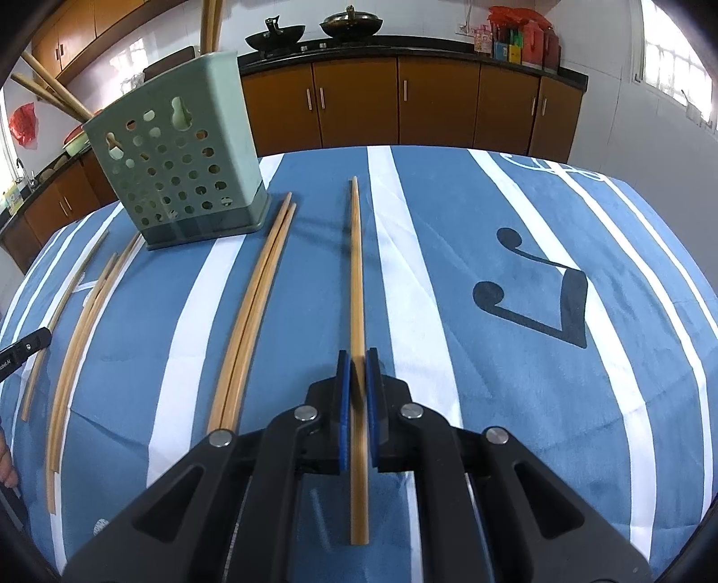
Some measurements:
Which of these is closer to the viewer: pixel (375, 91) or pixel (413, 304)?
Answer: Pixel (413, 304).
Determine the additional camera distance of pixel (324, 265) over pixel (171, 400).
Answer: 59mm.
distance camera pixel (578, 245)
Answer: 182mm.
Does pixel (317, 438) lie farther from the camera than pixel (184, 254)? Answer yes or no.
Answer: No.
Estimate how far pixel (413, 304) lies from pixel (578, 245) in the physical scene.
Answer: 173mm.
